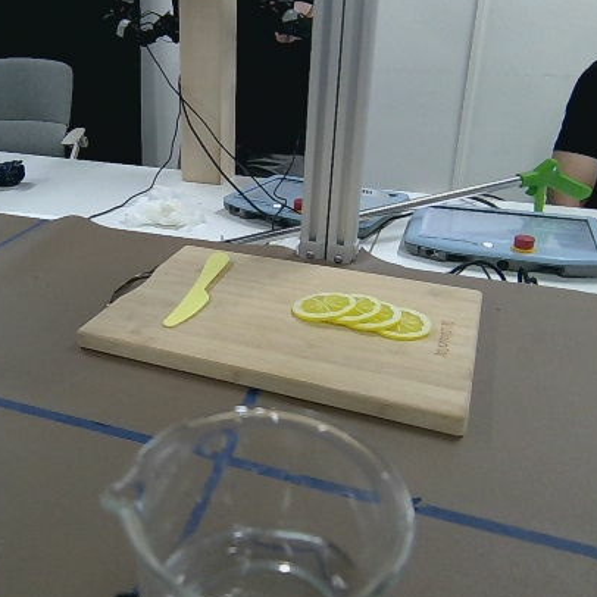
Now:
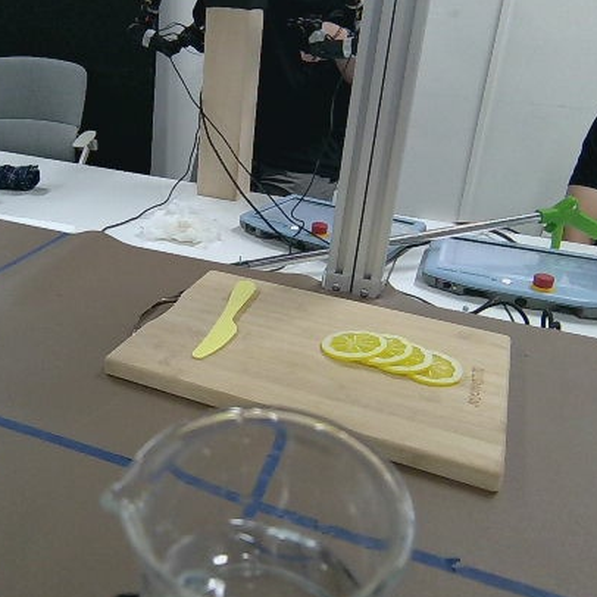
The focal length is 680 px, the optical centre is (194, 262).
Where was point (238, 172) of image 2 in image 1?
[221, 156]
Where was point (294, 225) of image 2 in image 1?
[277, 203]
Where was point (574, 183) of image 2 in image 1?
[559, 148]
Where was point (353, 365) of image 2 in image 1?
[322, 325]
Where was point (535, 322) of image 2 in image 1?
[512, 279]
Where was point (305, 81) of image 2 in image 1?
[282, 63]
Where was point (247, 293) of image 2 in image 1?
[221, 264]
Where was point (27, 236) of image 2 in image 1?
[5, 224]
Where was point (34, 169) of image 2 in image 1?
[18, 165]
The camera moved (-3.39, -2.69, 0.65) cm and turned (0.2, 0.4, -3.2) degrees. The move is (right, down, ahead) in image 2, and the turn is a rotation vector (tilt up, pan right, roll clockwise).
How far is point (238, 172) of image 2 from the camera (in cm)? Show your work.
Match in image 1: (221, 156)
Lens distortion: small
With the camera's turn undone = (221, 156) rotated by (-0.2, -0.4, 3.2) degrees = (222, 160)
Parallax in x = 222 - 238 = -16 px
Pixels from centre = 222 - 194 = 28 px
Depth = (focal length * move right - pixels from centre * move ahead) / parallax = (680 * (-3.39) - 28 * 0.65) / (-16) = (-2305.2 - 18.2) / (-16) = -2323.4 / (-16) = 145.2 cm
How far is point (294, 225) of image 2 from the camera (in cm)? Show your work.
Match in image 1: (277, 203)
Lens distortion: small
With the camera's turn undone = (277, 203) rotated by (-0.2, -0.4, 3.2) degrees = (275, 210)
Parallax in x = 275 - 294 = -19 px
Pixels from centre = 275 - 194 = 81 px
Depth = (focal length * move right - pixels from centre * move ahead) / parallax = (680 * (-3.39) - 81 * 0.65) / (-19) = (-2305.2 - 52.65) / (-19) = -2357.85 / (-19) = 124.1 cm
